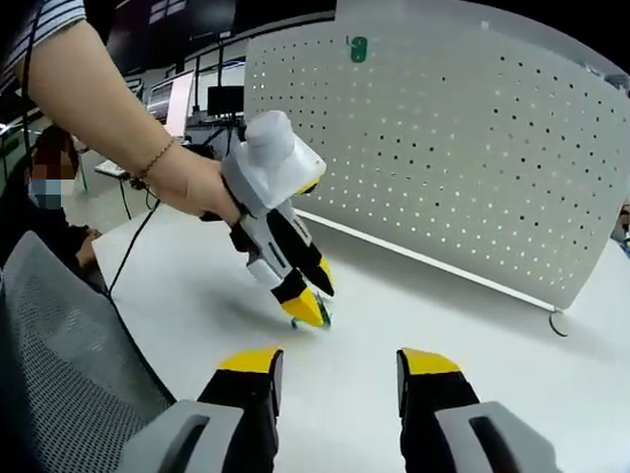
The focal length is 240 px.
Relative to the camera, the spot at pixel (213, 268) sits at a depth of 34 cm.
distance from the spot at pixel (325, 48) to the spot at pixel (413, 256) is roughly 38 cm
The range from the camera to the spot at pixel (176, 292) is 29 cm.
